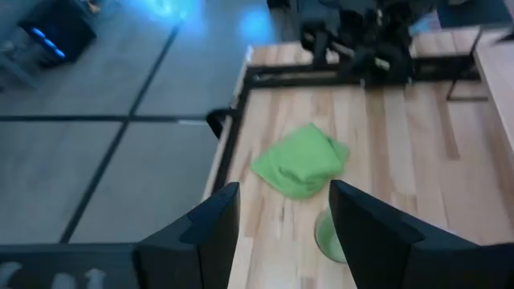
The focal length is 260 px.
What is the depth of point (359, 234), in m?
0.080
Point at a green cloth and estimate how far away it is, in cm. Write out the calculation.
Position in the image: (302, 160)
Edge pixels: (274, 186), (329, 138)
Size in the image = √((329 - 274)² + (186 - 138)²) = 73 px
Actual size ≈ 16.4 cm
Depth = focal length · actual size / size in the image = 260 · 16.4 / 73 = 58.4 cm
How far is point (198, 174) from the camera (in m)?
1.678
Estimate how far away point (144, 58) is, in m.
2.556
